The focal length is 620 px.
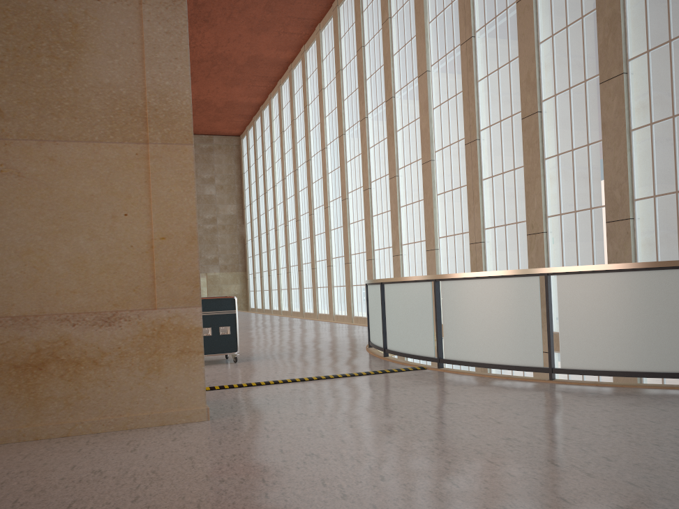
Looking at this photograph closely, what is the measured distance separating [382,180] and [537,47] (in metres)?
12.1

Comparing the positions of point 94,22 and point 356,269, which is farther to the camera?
point 356,269

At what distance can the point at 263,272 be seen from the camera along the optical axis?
55.2 m

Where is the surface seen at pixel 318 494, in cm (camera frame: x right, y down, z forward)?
(-16, 188, 473)

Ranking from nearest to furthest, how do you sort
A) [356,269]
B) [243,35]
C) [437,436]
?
[437,436]
[356,269]
[243,35]

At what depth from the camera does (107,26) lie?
25.5ft

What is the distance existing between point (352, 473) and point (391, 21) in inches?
1018

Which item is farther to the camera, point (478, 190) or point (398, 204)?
point (398, 204)

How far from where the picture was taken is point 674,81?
45.4ft

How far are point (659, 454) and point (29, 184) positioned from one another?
7.26 metres

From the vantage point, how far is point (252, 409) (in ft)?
27.4

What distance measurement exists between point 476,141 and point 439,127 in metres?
3.00

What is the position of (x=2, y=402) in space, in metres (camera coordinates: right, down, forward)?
(-3.88, 1.71, 7.06)

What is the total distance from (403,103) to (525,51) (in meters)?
8.80

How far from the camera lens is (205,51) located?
40.9 metres

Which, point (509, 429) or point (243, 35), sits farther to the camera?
point (243, 35)

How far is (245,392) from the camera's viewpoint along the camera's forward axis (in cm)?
986

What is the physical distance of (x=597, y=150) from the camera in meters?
16.1

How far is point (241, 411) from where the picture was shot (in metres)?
8.25

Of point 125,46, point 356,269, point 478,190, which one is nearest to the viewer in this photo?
point 125,46

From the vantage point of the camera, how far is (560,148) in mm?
17452

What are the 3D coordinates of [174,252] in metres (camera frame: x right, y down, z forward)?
(-2.07, -0.03, 7.81)

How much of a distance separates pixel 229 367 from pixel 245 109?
43.5 meters
